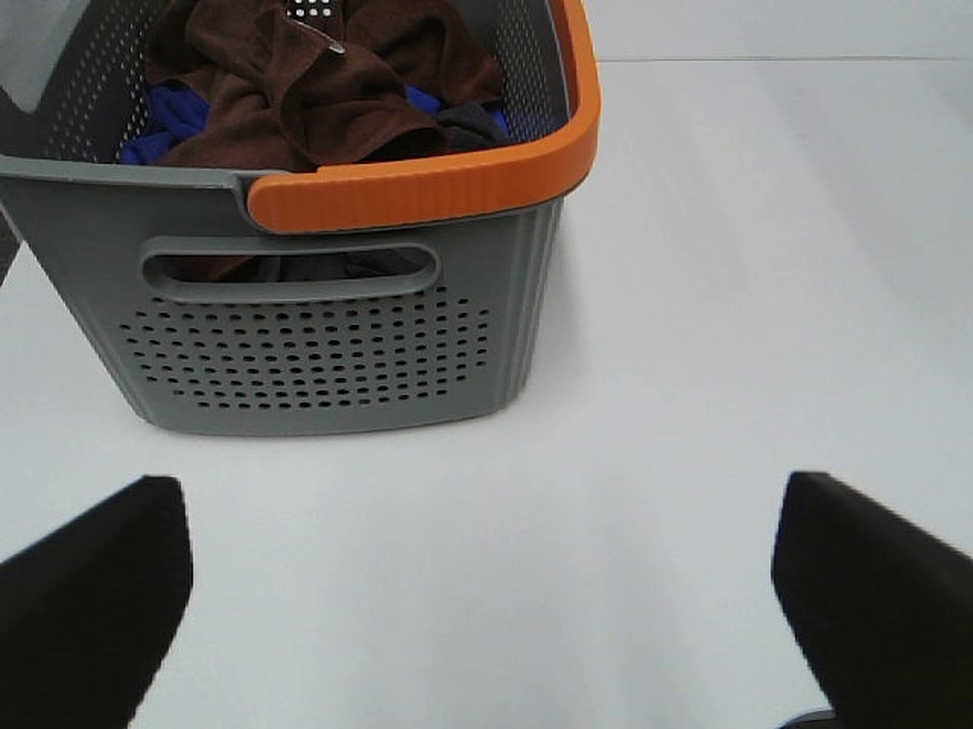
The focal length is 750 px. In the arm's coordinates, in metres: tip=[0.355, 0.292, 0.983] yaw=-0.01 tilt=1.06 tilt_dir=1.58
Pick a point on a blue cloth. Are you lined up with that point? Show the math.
Blue cloth: pixel (154, 143)
Spot straight below the gripper: below the picture
Gap right in the picture ≈ -0.194 m
Gap up in the picture ≈ 0.317 m
Picture right, in the arm's axes = (cos(yaw), sin(yaw)) = (cos(-0.01), sin(-0.01)) = (1.000, -0.010)
Picture up, in the arm's axes = (-sin(yaw), cos(yaw)) = (0.010, 1.000)
Move = gap right * picture right + gap up * picture up = -0.194 * (1.000, -0.010) + 0.317 * (0.010, 1.000) = (-0.191, 0.319) m
Goal = tip + move = (0.355, 0.292) + (-0.191, 0.319) = (0.164, 0.611) m
Length of the move = sqrt((-0.191)^2 + 0.319^2) = 0.372 m
Lined up (within 0.02 m)? 0.372 >= 0.02, so no
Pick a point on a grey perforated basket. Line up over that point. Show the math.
Grey perforated basket: pixel (333, 348)
Spot straight below the gripper: below the picture
Gap right in the picture ≈ -0.071 m
Gap up in the picture ≈ 0.169 m
Picture right, in the arm's axes = (cos(yaw), sin(yaw)) = (cos(-0.01), sin(-0.01)) = (1.000, -0.010)
Picture up, in the arm's axes = (-sin(yaw), cos(yaw)) = (0.010, 1.000)
Move = gap right * picture right + gap up * picture up = -0.071 * (1.000, -0.010) + 0.169 * (0.010, 1.000) = (-0.069, 0.170) m
Goal = tip + move = (0.355, 0.292) + (-0.069, 0.170) = (0.286, 0.462) m
Length of the move = sqrt((-0.069)^2 + 0.170^2) = 0.183 m
Already lined up (within 0.02 m)? 0.183 >= 0.02, so no
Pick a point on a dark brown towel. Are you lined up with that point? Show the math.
Dark brown towel: pixel (327, 85)
Spot straight below the gripper: below the picture
Gap right in the picture ≈ -0.086 m
Gap up in the picture ≈ 0.318 m
Picture right, in the arm's axes = (cos(yaw), sin(yaw)) = (cos(-0.01), sin(-0.01)) = (1.000, -0.010)
Picture up, in the arm's axes = (-sin(yaw), cos(yaw)) = (0.010, 1.000)
Move = gap right * picture right + gap up * picture up = -0.086 * (1.000, -0.010) + 0.318 * (0.010, 1.000) = (-0.083, 0.319) m
Goal = tip + move = (0.355, 0.292) + (-0.083, 0.319) = (0.272, 0.611) m
Length of the move = sqrt((-0.083)^2 + 0.319^2) = 0.330 m
Lined up (within 0.02 m)? 0.330 >= 0.02, so no
